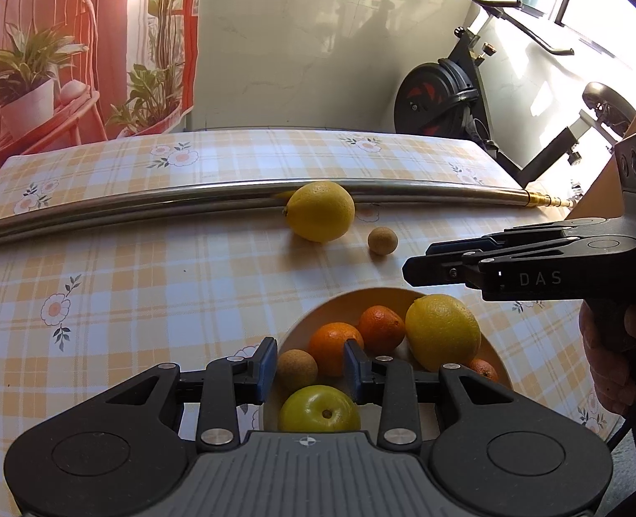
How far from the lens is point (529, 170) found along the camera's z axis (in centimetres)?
79.3

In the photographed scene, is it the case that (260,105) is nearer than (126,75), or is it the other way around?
(126,75)

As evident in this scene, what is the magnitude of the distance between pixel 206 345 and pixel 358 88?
58.95 inches

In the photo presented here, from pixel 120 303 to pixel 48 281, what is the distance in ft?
0.28

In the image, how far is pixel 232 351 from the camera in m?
0.21

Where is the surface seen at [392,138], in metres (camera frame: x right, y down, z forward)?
(0.128, -0.208, 0.498)

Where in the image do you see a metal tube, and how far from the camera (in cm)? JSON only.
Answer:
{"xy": [148, 200], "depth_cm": 25.2}

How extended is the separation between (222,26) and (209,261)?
1180mm

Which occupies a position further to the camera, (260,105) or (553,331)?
(260,105)

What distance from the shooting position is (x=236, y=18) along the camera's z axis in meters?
0.93

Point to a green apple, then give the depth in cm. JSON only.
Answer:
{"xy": [318, 408], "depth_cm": 15.3}

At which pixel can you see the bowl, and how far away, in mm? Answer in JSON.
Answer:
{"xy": [339, 300], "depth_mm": 223}

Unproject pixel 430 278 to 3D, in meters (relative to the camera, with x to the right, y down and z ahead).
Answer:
(0.067, 0.012, 0.176)

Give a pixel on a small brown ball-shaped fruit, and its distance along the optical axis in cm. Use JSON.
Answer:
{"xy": [296, 370], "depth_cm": 17.8}

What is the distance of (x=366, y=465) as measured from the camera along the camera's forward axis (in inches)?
1.99

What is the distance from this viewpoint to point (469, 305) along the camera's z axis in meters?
0.28

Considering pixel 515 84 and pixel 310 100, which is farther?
pixel 310 100

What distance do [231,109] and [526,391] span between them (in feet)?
4.64

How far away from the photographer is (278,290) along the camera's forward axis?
251 mm

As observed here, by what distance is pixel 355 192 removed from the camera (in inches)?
12.77

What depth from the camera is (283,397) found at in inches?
6.89

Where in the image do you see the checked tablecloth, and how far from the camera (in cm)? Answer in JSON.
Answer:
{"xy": [148, 281], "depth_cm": 22.6}

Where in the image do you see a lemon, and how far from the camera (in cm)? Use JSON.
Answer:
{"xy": [443, 331], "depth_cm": 19.8}
